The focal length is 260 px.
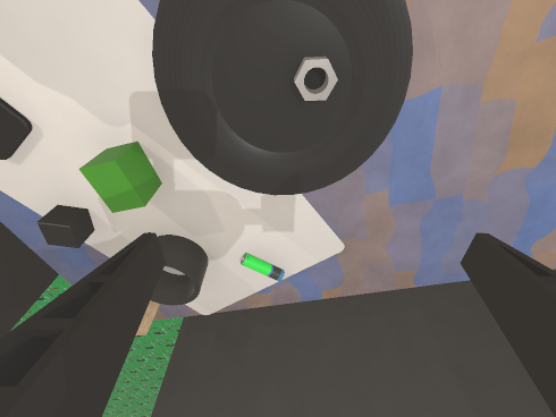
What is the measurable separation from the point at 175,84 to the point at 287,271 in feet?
0.936

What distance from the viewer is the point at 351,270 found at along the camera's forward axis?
0.396 metres

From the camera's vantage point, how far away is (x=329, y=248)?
37.0cm

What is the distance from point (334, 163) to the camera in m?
0.279

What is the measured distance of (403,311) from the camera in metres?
0.609

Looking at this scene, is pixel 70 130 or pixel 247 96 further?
pixel 70 130

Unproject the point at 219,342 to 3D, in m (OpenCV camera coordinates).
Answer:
(-0.146, 0.338, 0.655)

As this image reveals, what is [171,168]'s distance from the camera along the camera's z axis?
11.77 inches

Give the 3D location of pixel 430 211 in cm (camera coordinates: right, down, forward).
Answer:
(19.3, 0.4, 32.9)

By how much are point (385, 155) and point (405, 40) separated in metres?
0.109

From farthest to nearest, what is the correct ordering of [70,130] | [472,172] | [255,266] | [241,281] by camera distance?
[241,281] > [255,266] > [472,172] > [70,130]

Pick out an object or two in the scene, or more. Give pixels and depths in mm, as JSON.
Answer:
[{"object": "plate", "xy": [253, 91], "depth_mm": 245}, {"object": "battery", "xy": [262, 266], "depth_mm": 372}, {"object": "block", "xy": [123, 177], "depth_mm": 252}, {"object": "nut", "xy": [321, 90], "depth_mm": 233}]

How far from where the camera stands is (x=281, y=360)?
584 millimetres

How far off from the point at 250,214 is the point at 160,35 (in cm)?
20.2

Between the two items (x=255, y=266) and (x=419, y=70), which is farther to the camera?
(x=255, y=266)

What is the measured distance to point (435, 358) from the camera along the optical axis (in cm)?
51.8

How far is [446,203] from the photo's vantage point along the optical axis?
0.321m

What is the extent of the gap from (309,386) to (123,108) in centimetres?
57.9
